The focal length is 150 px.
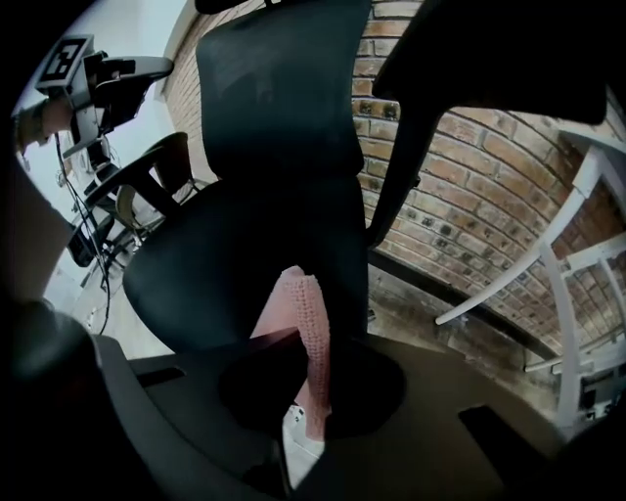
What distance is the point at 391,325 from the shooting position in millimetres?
510

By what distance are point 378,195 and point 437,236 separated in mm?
242

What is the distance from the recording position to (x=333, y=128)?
0.274 meters

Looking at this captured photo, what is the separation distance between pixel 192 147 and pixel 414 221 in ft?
6.914

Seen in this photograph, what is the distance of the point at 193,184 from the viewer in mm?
659

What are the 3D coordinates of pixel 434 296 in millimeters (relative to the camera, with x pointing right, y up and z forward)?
(515, -198, 520)

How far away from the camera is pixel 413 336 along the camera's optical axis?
0.467 metres

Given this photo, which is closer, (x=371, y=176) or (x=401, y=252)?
(x=371, y=176)

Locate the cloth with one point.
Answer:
(305,333)

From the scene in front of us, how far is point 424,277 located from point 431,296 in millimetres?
112

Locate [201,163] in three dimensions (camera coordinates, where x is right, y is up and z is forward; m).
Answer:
(-1.254, 0.946, 1.242)

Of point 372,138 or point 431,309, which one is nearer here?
point 372,138

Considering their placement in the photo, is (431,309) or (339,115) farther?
(431,309)

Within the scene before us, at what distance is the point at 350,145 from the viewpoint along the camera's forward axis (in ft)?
0.960

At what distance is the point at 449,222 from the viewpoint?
14.00 inches

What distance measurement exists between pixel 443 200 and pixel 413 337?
50.2 centimetres

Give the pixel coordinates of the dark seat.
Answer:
(225, 274)

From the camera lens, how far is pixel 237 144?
32.3 centimetres

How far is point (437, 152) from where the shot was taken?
275 millimetres
